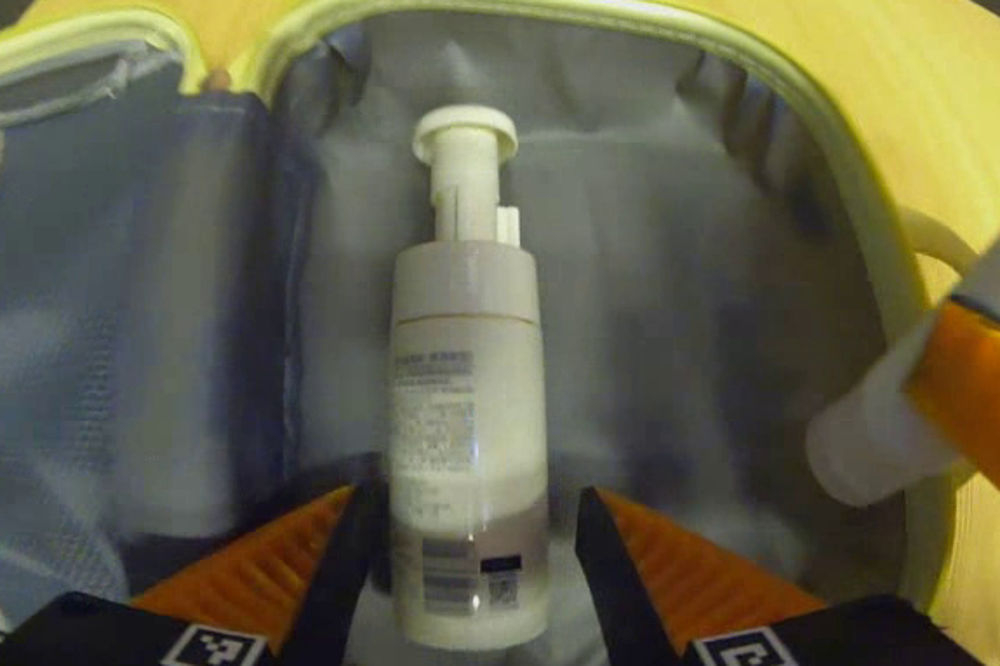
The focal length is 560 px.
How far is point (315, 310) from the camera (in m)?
0.196
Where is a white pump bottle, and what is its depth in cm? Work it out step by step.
Location: (466, 372)
Opposite edges: (388, 379), (545, 379)
Span in pixels = 545 - 388 = 157 px
True span ~ 4.5 cm
Distance = focal length * true span / span in pixels = 560 * 4.5 / 157 = 16.1 cm
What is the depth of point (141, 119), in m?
0.201
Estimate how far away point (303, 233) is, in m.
0.207
